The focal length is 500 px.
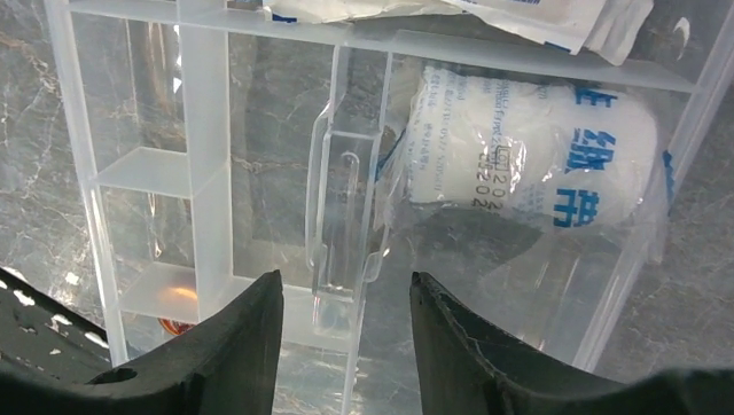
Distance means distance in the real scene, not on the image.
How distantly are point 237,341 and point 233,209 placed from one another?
83 millimetres

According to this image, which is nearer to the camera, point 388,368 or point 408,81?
point 408,81

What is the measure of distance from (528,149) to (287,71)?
0.071m

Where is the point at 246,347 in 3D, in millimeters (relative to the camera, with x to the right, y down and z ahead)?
(-24, 28, 96)

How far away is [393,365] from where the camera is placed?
189 mm

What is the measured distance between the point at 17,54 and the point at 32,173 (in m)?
0.042

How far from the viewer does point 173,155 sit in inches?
6.26

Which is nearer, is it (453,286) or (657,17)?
(657,17)

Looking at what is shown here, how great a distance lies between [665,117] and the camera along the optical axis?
133 millimetres

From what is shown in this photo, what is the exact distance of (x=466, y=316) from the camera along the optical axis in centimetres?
10.5

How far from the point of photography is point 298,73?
0.143m

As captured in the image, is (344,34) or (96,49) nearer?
(344,34)

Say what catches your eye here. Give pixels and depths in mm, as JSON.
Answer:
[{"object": "divided tray", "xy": [200, 87], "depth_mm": 148}]

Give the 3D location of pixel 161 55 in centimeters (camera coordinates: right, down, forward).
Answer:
(-6.1, -4.5, 14.6)

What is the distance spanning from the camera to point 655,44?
12.8 cm

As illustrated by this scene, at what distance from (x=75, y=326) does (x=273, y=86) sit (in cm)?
14.1

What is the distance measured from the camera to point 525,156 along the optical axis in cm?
11.2

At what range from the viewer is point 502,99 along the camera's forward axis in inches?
4.39
